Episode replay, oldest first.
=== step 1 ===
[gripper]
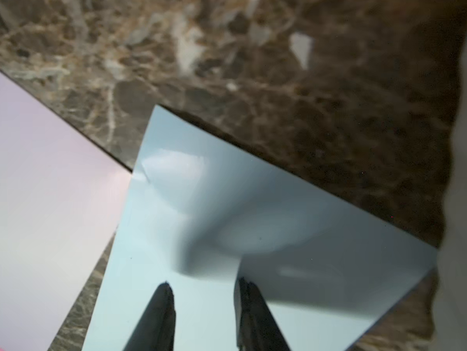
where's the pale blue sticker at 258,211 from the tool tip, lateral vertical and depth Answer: right by 17 millimeters, up by 31 millimeters, forward by 5 millimeters
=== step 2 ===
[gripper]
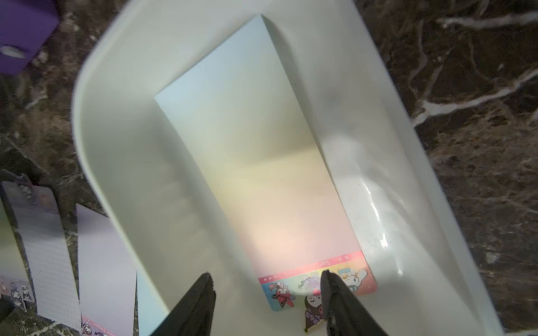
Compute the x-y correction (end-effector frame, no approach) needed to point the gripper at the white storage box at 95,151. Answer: left by 109 millimeters, up by 46 millimeters
